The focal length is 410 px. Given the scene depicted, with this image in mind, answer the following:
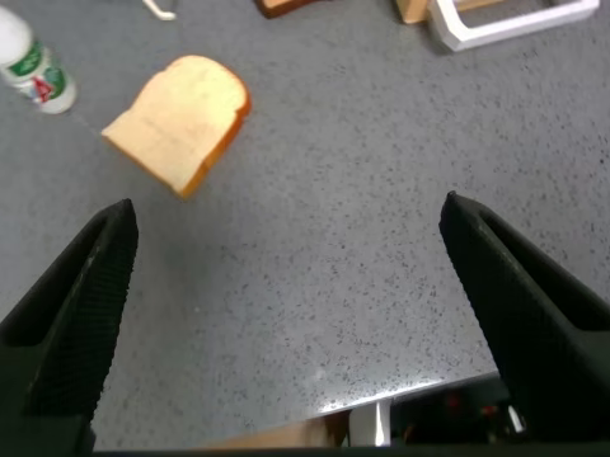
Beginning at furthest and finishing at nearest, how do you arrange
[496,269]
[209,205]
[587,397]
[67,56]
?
1. [67,56]
2. [209,205]
3. [496,269]
4. [587,397]

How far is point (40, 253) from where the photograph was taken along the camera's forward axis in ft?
1.241

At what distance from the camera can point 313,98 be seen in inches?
16.82

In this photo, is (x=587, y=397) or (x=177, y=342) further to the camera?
(x=177, y=342)

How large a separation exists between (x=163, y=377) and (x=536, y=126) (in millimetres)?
434

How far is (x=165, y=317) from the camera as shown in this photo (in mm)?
373

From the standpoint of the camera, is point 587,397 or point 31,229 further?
point 31,229

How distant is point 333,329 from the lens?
0.380 meters

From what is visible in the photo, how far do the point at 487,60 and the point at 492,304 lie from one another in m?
0.419

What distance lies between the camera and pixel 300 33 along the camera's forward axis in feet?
1.452

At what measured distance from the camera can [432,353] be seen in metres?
0.381

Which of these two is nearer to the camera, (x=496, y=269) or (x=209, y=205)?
(x=496, y=269)

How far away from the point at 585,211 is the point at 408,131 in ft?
0.586

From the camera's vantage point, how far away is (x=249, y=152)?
0.411m

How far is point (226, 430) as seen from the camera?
35.6 centimetres

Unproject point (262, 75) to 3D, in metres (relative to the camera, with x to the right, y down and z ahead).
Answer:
(-0.046, -0.162, 0.430)

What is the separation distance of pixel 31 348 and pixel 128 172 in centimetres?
36.7

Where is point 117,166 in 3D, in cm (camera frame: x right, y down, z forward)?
(-19.2, -6.3, 40.1)

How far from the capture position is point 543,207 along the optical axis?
41.5 centimetres

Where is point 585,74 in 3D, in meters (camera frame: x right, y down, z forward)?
(0.280, -0.156, 0.447)

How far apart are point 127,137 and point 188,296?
6.59 inches

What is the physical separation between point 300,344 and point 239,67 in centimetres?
29.0

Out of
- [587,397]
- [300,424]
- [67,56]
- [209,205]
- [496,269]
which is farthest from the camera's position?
[67,56]
